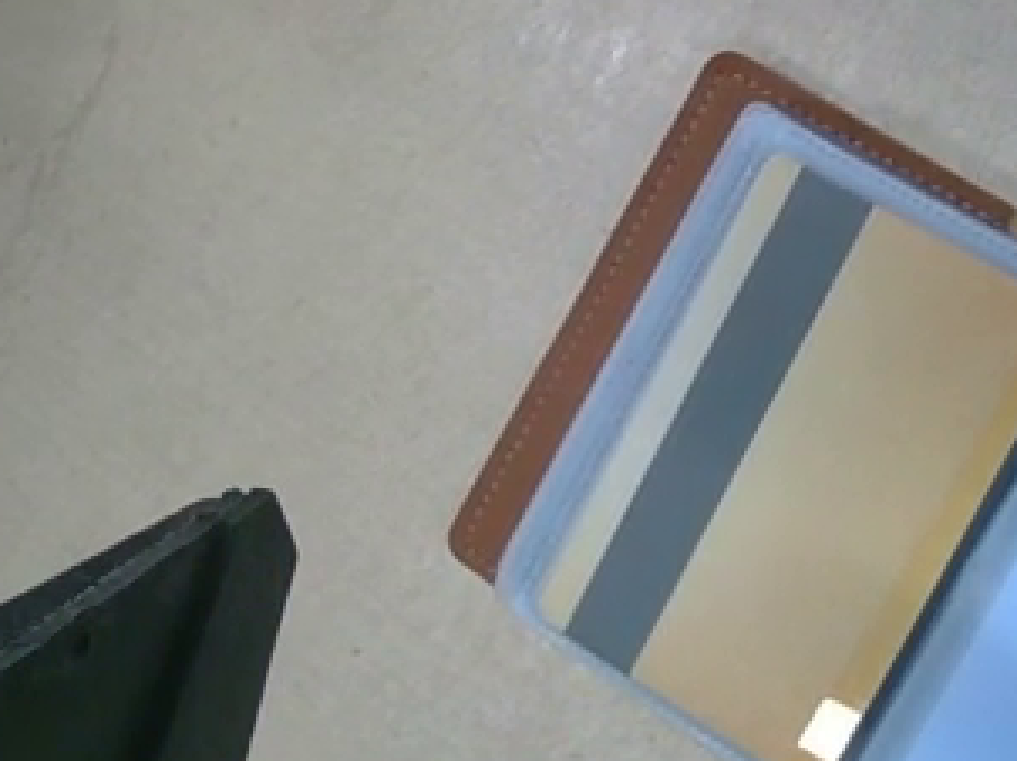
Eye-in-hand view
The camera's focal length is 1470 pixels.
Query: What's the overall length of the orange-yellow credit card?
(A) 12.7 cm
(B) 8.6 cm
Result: B
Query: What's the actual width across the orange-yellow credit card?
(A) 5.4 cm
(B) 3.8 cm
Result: A
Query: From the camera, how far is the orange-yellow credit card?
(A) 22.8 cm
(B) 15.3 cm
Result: A
